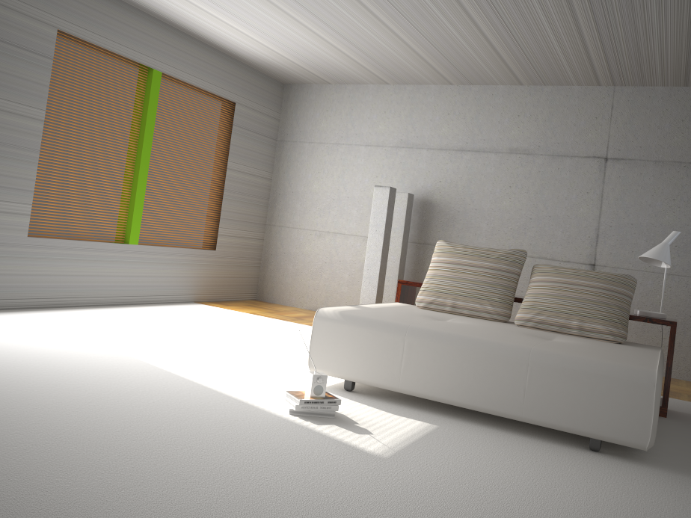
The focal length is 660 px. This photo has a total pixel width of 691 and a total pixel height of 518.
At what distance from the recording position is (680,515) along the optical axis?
9.74 ft

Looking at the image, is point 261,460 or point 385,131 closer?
point 261,460

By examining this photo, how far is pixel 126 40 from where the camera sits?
21.9 ft

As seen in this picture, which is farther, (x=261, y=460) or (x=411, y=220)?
(x=411, y=220)

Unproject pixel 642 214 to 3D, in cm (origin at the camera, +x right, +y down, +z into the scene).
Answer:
(327, -49, 731)

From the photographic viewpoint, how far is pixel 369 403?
4.25 m

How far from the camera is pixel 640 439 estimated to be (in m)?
3.63

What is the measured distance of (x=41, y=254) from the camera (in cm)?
616

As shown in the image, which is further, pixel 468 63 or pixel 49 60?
pixel 468 63

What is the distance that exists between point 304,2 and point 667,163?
429 cm

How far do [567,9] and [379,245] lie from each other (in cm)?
330

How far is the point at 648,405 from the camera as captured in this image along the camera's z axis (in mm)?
3618

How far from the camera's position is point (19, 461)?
258 centimetres

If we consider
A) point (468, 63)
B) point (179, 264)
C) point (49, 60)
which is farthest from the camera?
point (179, 264)

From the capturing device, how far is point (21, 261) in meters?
5.98

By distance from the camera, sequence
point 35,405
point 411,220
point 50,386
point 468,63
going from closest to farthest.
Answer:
point 35,405 < point 50,386 < point 468,63 < point 411,220

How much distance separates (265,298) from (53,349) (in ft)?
16.2

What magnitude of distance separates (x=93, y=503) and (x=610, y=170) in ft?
22.0

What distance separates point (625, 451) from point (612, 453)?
0.40 feet

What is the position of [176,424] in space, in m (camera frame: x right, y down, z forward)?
(-0.83, 0.81, 3.29)

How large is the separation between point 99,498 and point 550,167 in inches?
260

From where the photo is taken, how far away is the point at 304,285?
360 inches

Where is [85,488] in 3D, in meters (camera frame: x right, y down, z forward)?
(-0.93, 0.82, 2.42)
